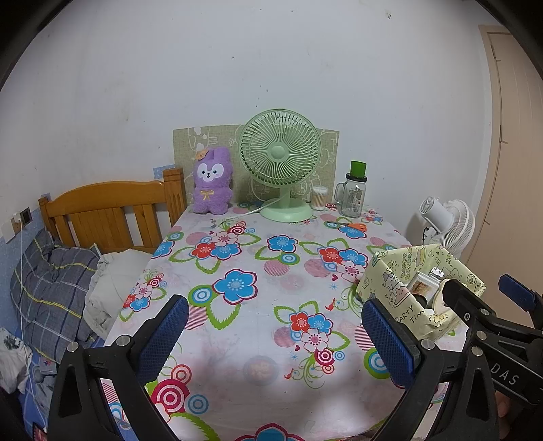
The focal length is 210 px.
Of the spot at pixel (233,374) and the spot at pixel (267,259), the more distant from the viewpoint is the spot at pixel (267,259).
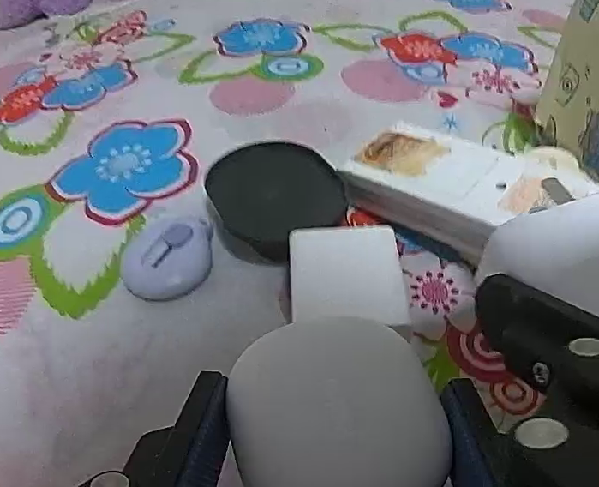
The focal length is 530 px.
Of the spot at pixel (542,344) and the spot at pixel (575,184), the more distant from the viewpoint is the spot at pixel (575,184).
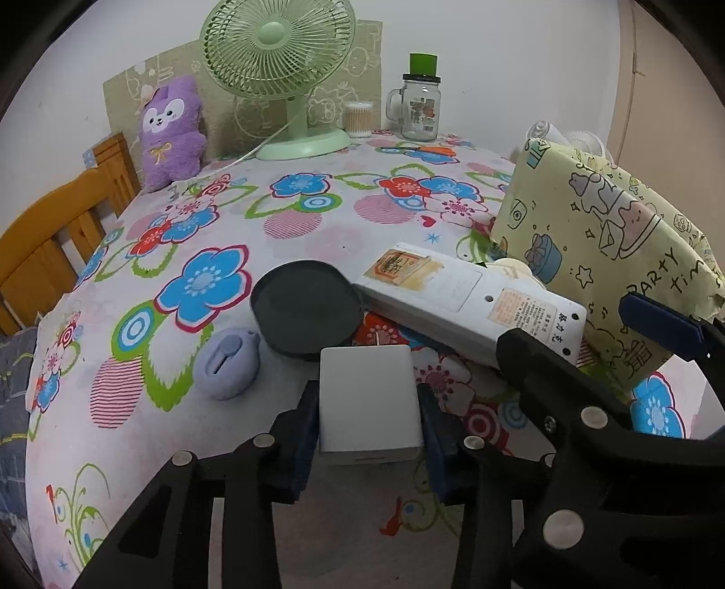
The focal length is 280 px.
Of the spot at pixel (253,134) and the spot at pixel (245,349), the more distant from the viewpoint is the spot at pixel (253,134).
